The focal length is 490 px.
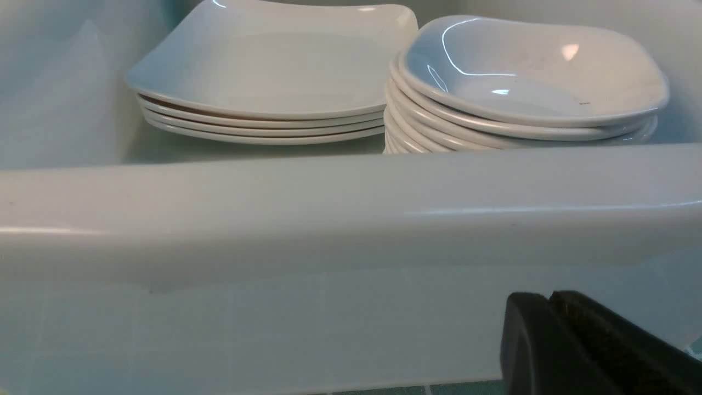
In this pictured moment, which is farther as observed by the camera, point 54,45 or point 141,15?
point 141,15

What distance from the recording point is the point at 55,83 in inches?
11.83

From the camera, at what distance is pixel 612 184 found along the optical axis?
0.132 m

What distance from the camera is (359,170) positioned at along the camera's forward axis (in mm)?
132

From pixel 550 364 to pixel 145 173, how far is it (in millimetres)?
104

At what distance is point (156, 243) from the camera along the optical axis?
0.382ft

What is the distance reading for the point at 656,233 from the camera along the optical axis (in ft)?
0.426

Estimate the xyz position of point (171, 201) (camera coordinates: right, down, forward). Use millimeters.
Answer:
(-45, 0, 123)

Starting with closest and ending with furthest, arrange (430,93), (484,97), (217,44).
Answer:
(430,93), (484,97), (217,44)

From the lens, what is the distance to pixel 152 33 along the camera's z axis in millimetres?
479

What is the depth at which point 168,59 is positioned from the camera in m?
0.432

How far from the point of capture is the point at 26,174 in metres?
0.127

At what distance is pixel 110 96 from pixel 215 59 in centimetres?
11.8

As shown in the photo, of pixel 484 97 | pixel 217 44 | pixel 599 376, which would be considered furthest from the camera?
pixel 217 44

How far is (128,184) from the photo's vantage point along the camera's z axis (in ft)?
0.417

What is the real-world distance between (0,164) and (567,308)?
0.263 meters

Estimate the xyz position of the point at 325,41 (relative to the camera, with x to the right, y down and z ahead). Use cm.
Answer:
(-2.7, -16.3, 50.0)

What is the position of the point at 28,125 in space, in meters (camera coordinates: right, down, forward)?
(-0.176, -0.042, 0.270)

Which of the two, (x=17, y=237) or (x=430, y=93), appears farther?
(x=430, y=93)

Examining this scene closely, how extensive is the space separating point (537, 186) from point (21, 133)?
262mm

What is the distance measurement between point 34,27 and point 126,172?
0.218 meters

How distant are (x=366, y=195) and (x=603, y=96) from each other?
181mm

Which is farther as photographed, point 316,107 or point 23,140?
point 316,107
